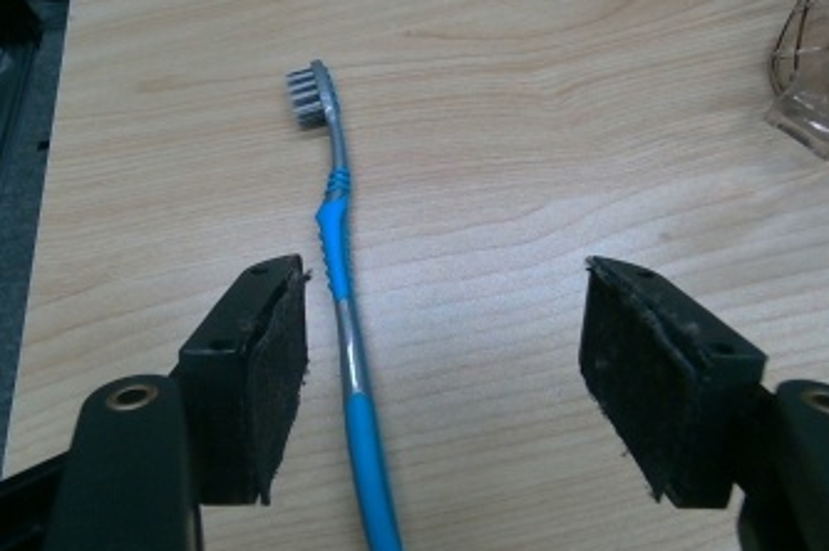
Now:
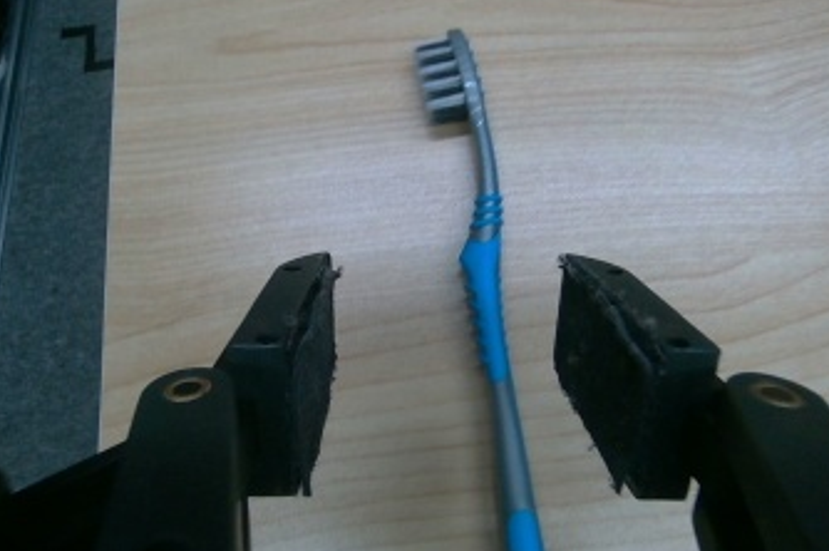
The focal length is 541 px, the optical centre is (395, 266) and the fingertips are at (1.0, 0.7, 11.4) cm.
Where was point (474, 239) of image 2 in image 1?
[326, 201]
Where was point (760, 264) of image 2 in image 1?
[553, 208]
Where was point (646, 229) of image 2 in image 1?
[466, 191]
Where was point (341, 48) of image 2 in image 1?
[234, 82]
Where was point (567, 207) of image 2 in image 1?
[406, 180]
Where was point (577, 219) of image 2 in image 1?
[414, 188]
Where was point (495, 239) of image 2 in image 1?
[342, 199]
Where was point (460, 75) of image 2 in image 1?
[318, 90]
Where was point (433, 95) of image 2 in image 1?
[297, 104]
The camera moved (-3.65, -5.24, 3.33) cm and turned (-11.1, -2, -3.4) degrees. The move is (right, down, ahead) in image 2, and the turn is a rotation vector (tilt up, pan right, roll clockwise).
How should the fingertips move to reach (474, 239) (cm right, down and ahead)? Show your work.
Same point in image 1: (326, 201)
Lens distortion: small
With the camera's turn undone = (326, 201) rotated by (11.1, 2, 3.4) degrees = (350, 88)
Parallax in y = 88 − 239 = -151 px
Pixels from centre = 88 − 266 = -178 px
Depth = (focal length × move down − pixels from centre × move ahead) / parallax = (541 × (-5.24) − (-178) × 3.33) / (-151) = (-2834.84 − (-592.74)) / (-151) = -2242.1 / (-151) = 14.8 cm
Right of the camera = (x − centre x) × depth / focal length = (474 − 395) × 14.8 / 541 = 2.2 cm
Down from the camera = (y − centre y) × depth / focal length = (239 − 266) × 14.8 / 541 = -0.7 cm
From the fingertips = (right, down, depth) − fingertips = (2.2, -0.7, 14.8) − (1.0, 0.7, 11.4) = (1.2, -1.4, 3.4) cm
Between the fingers? no
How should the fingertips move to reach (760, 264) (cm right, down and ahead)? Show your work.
Same point in image 1: (553, 208)
Lens distortion: small
With the camera's turn undone = (553, 208) rotated by (11.1, 2, 3.4) degrees = (587, 108)
Parallax in x = 587 − 760 = -173 px
Pixels from centre = 587 − 395 = 192 px
Depth = (focal length × move right − pixels from centre × move ahead) / parallax = (541 × (-3.65) − 192 × 3.33) / (-173) = (-1974.65 − 639.36) / (-173) = -2614.01 / (-173) = 15.1 cm
Right of the camera = (x − centre x) × depth / focal length = (760 − 395) × 15.1 / 541 = 10.2 cm
Down from the camera = (y − centre y) × depth / focal length = (264 − 266) × 15.1 / 541 = -0.1 cm
From the fingertips = (right, down, depth) − fingertips = (10.2, -0.1, 15.1) − (1.0, 0.7, 11.4) = (9.2, -0.8, 3.7) cm
Between the fingers? no
